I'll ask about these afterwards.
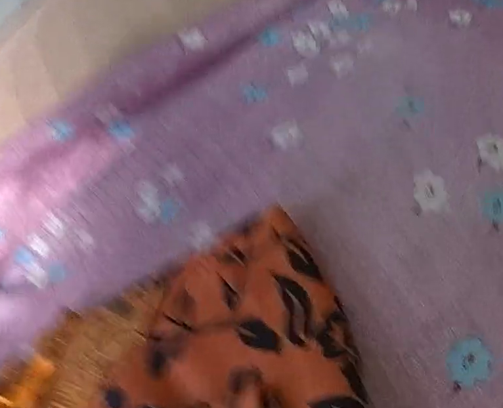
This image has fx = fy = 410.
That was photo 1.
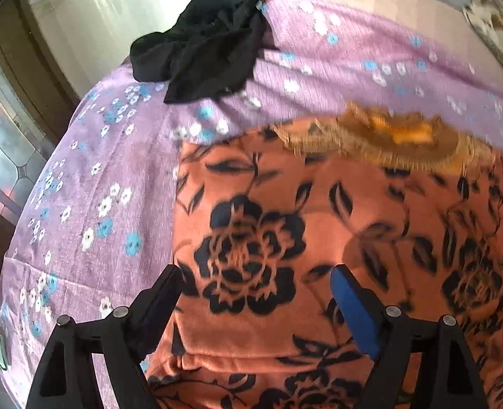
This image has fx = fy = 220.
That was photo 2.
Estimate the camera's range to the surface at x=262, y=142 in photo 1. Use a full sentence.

The surface at x=262, y=142 in photo 1 appears at a camera distance of 12.6 in.

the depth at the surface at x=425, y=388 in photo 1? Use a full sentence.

From where the picture was taken, the surface at x=425, y=388 in photo 1 is about 6.3 in away.

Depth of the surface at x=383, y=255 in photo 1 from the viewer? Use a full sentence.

The distance from the camera to the surface at x=383, y=255 in photo 1 is 8.4 in.

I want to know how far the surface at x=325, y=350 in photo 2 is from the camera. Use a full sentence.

The scene depth at the surface at x=325, y=350 in photo 2 is 4.1 in.

